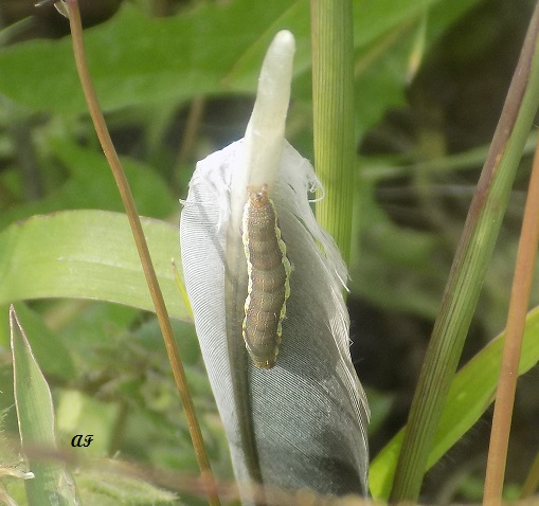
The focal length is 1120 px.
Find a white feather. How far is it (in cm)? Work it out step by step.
Location: (313, 344)
Edges: (279, 36), (307, 487)
Apparent size = √((307 − 279)² + (487 − 36)²) = 452 px
Actual size ≈ 5.4 cm
Depth = focal length × actual size / apparent size = 1120 × 5.4 / 452 = 13.4 cm
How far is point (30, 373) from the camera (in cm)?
13.1
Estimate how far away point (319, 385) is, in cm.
13.4
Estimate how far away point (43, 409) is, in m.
0.13
